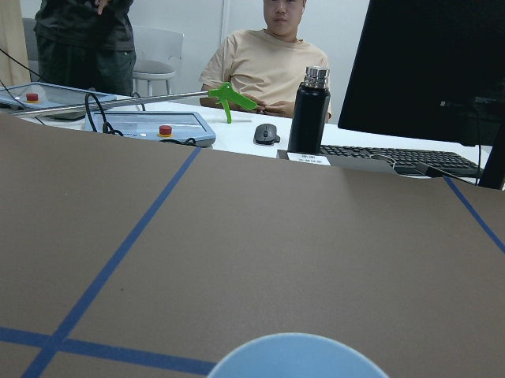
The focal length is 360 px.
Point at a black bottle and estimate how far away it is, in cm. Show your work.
Pixel: (312, 94)
Edge pixels: (294, 107), (327, 112)
Size in pixels = √((327 − 294)² + (112 − 107)²) = 33 px
True size ≈ 6.9 cm
Depth = focal length × true size / size in pixels = 360 × 6.9 / 33 = 75.3 cm
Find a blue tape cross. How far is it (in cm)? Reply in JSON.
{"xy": [53, 344], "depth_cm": 23.7}
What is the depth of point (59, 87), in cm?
111.5
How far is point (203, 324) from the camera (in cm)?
26.7
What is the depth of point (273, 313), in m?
0.285
